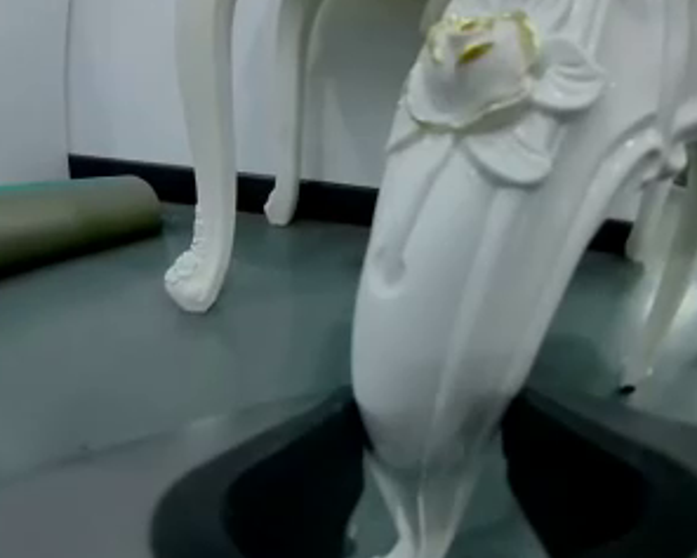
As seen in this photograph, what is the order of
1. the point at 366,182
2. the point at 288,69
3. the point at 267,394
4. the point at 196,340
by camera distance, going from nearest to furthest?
1. the point at 267,394
2. the point at 196,340
3. the point at 288,69
4. the point at 366,182

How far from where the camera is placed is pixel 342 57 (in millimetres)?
709

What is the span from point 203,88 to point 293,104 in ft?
1.127

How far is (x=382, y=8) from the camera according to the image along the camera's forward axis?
0.635m

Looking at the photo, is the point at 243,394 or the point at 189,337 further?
the point at 189,337

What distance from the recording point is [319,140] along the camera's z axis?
0.824m

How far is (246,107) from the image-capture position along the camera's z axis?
2.640 feet

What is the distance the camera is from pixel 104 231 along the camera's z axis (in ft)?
2.239

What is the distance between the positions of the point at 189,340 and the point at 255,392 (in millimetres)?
135

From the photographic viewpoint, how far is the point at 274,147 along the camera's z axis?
0.847 meters

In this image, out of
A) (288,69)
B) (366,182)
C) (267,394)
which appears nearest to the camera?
(267,394)

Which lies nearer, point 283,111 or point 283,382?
point 283,382

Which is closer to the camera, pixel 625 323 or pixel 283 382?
pixel 283 382

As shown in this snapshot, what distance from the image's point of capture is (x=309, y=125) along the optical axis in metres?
0.809

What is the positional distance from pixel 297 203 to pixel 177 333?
503mm

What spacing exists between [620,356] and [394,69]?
72.5 cm

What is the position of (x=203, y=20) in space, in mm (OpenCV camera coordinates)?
(-189, -297, 355)

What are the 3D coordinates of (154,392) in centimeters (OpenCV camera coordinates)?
(-21.1, 12.6, 38.1)

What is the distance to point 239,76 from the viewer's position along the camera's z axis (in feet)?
2.518

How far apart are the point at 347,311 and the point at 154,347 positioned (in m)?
0.263

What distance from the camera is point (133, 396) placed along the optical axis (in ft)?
1.221

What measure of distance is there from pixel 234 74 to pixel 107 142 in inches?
18.19

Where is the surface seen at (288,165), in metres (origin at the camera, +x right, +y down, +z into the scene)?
(-0.142, -0.252, 0.791)
